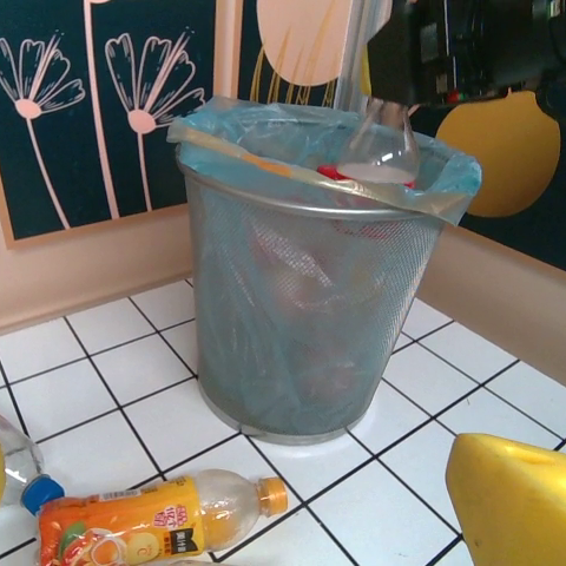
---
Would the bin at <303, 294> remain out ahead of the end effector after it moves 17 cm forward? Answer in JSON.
{"result": true}
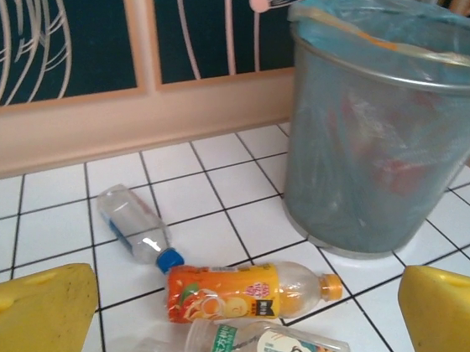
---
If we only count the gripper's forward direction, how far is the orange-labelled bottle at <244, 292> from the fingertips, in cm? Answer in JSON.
{"result_cm": 19.2}
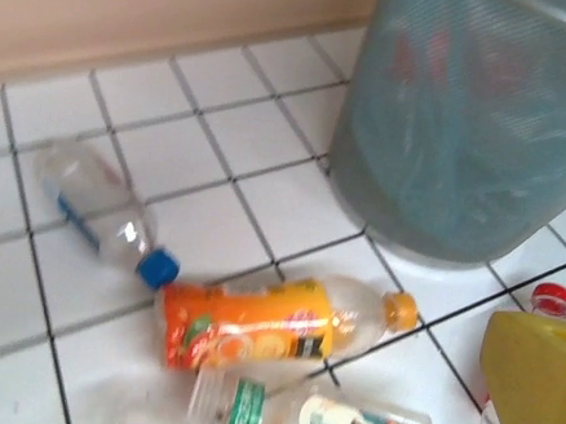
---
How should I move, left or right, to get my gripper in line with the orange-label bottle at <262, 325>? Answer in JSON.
{"result": "right"}
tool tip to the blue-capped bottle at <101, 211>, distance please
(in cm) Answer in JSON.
{"result_cm": 36.0}
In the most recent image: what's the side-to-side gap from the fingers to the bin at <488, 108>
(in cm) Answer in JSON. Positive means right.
{"right_cm": 17.1}
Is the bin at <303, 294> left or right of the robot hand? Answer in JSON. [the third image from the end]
{"result": "right"}
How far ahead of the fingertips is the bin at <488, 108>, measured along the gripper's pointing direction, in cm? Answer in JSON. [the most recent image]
{"result_cm": 24.7}
